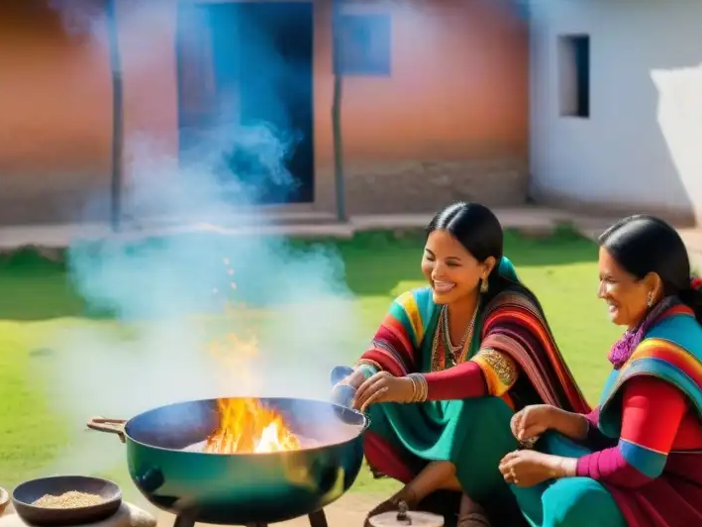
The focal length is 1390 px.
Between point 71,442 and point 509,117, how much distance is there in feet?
35.0

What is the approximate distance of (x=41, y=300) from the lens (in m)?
10.9

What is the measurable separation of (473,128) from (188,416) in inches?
459

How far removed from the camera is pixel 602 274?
4.31 metres

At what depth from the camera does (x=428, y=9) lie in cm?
1564

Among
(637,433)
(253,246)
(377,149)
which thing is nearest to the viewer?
(637,433)

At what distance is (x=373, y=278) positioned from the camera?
38.3 feet

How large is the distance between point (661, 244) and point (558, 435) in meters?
0.73

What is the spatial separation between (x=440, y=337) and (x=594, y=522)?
0.98m

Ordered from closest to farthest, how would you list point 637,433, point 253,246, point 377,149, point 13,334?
point 637,433 < point 13,334 < point 253,246 < point 377,149

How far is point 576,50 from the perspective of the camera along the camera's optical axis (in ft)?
52.5

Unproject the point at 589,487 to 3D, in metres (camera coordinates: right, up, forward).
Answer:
(0.74, -0.69, 4.29)

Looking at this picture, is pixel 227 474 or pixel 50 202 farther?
pixel 50 202

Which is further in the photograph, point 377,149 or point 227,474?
point 377,149

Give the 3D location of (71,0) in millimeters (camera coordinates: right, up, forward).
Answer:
(-2947, 2775, 14670)

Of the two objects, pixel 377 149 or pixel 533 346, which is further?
pixel 377 149

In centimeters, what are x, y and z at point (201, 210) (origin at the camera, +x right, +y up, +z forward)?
(-164, 58, 1527)

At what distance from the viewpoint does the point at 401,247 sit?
13.8m

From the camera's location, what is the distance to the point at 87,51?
14837mm

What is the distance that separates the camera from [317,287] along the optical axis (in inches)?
450

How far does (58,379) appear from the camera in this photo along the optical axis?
7.87 metres

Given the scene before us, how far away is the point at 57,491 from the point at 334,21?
416 inches

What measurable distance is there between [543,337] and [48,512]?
5.78 ft
